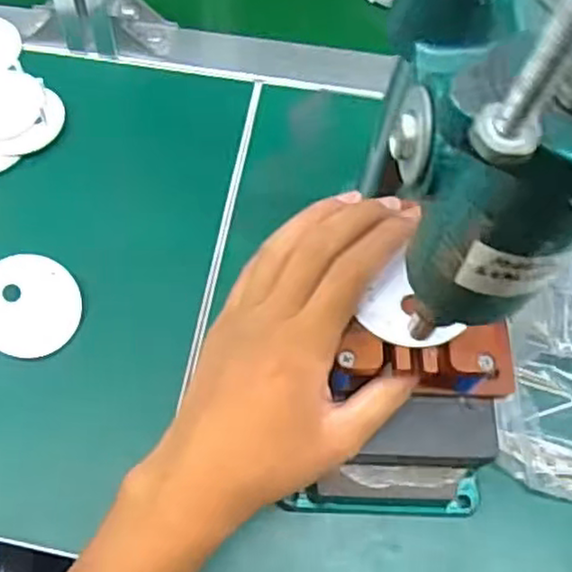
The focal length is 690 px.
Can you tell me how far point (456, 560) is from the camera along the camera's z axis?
377 millimetres

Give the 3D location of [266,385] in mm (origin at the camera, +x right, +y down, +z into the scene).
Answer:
(-9, 43, 298)

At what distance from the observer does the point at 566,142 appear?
0.540ft

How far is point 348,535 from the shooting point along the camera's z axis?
0.384 meters

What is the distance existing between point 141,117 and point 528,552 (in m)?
0.374

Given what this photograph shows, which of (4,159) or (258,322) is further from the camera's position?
(4,159)

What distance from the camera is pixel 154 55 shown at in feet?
1.658

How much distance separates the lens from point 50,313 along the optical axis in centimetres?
41.4

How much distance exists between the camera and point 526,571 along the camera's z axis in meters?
0.378

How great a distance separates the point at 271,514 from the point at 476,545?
110mm

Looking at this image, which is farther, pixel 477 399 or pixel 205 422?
pixel 477 399

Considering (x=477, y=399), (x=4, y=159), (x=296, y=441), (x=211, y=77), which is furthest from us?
(x=211, y=77)

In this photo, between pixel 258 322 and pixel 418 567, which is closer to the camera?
pixel 258 322

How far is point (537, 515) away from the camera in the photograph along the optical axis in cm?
38.9

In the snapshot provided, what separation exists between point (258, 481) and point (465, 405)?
0.113 m

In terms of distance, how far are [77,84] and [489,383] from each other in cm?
34.4

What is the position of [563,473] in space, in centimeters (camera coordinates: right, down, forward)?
(14.9, 10.2, 39.4)

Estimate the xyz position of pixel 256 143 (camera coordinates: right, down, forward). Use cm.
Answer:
(-2.2, -9.9, 48.8)

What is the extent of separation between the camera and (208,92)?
51.0 cm

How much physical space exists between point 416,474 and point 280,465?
98mm

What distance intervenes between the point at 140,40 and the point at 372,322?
0.301 metres

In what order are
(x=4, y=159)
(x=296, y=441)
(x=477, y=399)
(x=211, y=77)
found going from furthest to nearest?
(x=211, y=77)
(x=4, y=159)
(x=477, y=399)
(x=296, y=441)

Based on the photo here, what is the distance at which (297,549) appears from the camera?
0.378 meters
